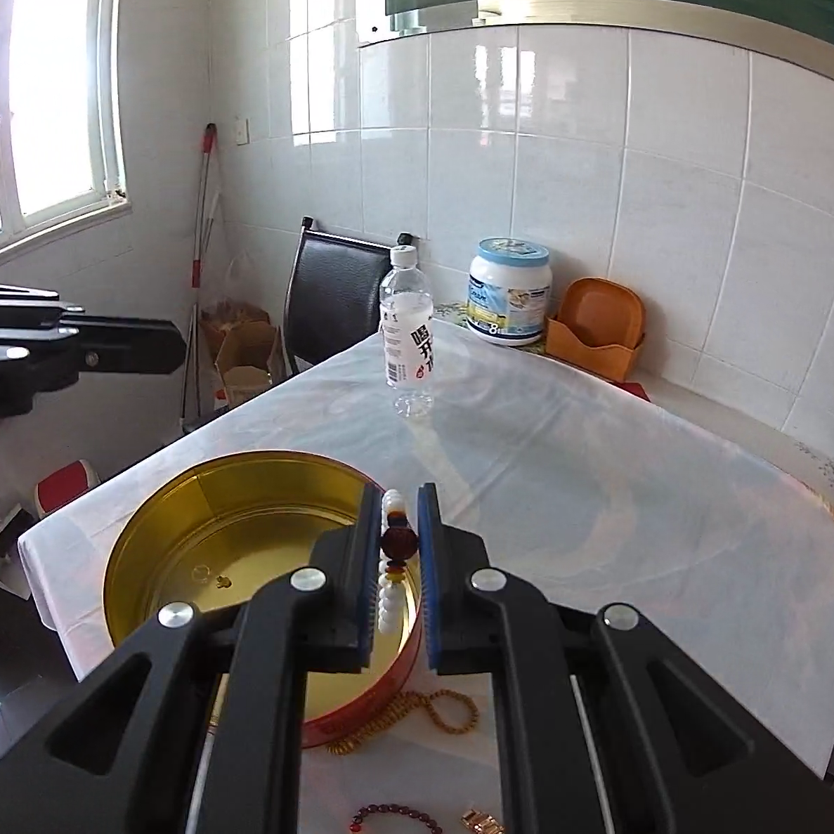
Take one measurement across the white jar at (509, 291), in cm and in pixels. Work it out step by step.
Real size ≈ 13.4 cm
Opposite edges: (468, 285), (548, 298)
Size in the image = sqrt((548 - 468)^2 + (298 - 285)^2) = 81 px
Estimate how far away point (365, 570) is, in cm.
8.4
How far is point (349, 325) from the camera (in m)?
1.034
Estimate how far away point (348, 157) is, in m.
0.929
